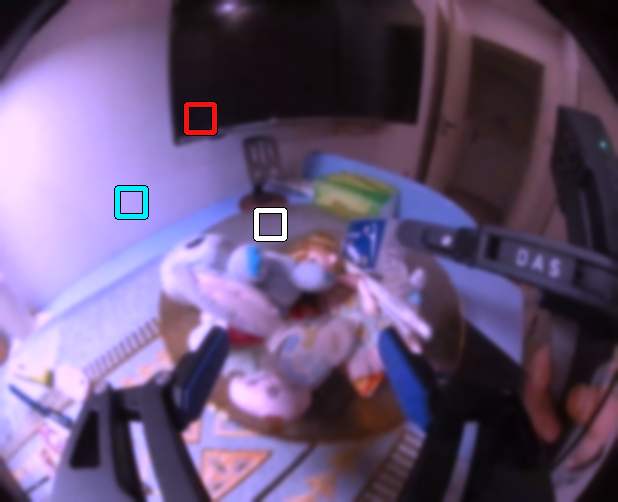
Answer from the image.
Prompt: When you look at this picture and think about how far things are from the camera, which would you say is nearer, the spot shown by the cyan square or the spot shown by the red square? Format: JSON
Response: {"answer": "spot shown by the red square"}

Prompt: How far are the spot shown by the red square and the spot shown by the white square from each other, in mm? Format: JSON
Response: {"answer_mm": 162}

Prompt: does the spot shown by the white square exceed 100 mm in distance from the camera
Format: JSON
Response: {"answer": true}

